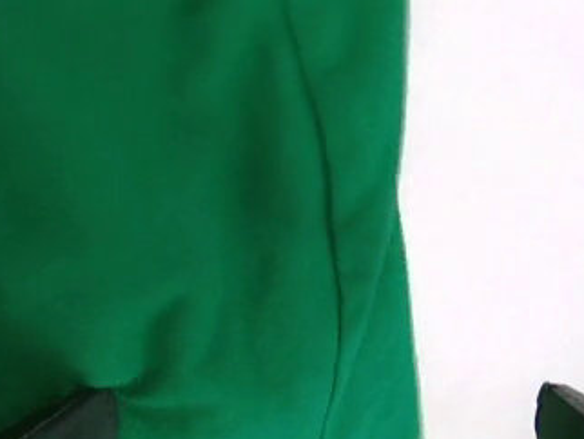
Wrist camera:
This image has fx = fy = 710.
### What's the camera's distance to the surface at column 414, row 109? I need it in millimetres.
Estimated at 193 millimetres.

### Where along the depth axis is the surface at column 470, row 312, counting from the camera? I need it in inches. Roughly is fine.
Maybe 10 inches.

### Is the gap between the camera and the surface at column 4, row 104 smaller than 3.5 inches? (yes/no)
No.

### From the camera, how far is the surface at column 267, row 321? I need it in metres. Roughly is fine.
About 0.17 metres.

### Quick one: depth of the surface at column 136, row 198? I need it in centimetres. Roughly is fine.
It's about 14 centimetres away.

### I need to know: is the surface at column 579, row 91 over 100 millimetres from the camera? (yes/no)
Yes.

